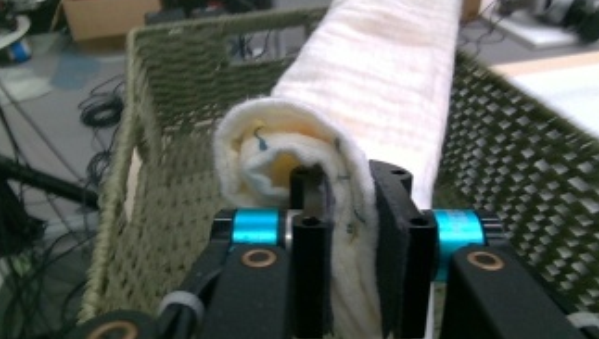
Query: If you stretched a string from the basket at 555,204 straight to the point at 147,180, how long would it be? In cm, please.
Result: around 27.6 cm
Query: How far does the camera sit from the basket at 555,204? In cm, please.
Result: around 23.9 cm
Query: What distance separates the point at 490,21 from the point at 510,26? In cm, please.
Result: around 15.0 cm
